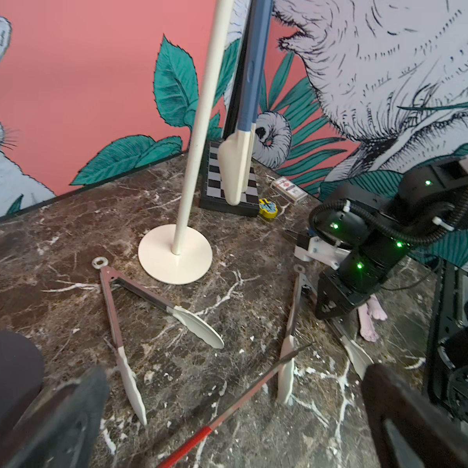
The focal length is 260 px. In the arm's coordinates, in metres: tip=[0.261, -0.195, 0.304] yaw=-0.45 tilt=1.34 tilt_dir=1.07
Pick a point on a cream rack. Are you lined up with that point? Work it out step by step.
Cream rack: pixel (200, 133)
Where the gripper would land if lowered straight down: below the image
Error right in the image ≈ -0.030 m
Error up in the image ≈ 0.304 m
Image right, in the arm's axes = (cos(yaw), sin(yaw)) = (cos(-0.45), sin(-0.45)) = (0.900, -0.435)
Image up, in the arm's axes = (-sin(yaw), cos(yaw)) = (0.435, 0.900)
Move = error right × image right + error up × image up = -0.030 × (0.900, -0.435) + 0.304 × (0.435, 0.900) = (0.105, 0.287) m
Goal = tip + move = (0.261, -0.195) + (0.105, 0.287) = (0.366, 0.092) m
Distance to move = √(0.105² + 0.287²) = 0.306 m
Lined up (within 0.02 m)? 0.306 ≥ 0.02, so no
